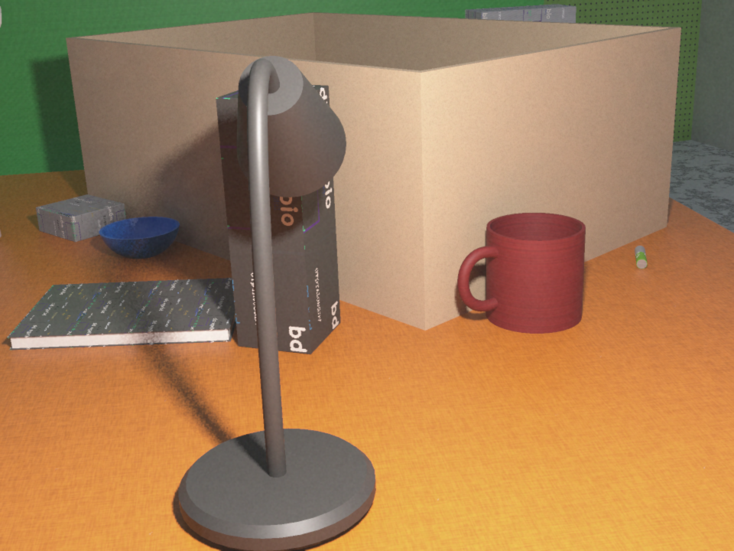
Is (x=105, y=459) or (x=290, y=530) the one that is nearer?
(x=290, y=530)

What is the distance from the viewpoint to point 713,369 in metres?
0.72

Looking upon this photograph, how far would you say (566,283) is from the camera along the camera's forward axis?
790 millimetres

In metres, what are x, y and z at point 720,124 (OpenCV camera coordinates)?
(1.942, -0.829, 5.174)

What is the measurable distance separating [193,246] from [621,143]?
1.567 feet

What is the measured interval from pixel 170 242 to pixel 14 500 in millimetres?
478

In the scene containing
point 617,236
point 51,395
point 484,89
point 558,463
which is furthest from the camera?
point 617,236

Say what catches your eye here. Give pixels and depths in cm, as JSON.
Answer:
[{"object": "bowl", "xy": [140, 230], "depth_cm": 107.7}, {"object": "battery", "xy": [641, 257], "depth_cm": 94.3}]

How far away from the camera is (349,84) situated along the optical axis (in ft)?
2.64

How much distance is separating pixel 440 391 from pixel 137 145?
560 millimetres

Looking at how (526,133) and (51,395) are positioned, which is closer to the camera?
(51,395)

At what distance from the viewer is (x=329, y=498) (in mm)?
543

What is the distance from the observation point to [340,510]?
0.54 m

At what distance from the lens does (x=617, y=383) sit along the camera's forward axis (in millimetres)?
708

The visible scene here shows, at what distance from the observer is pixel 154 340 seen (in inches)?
31.86

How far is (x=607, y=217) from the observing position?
3.213ft

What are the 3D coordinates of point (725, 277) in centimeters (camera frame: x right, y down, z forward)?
(34.6, 0.2, 91.0)

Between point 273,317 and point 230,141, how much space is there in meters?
0.24
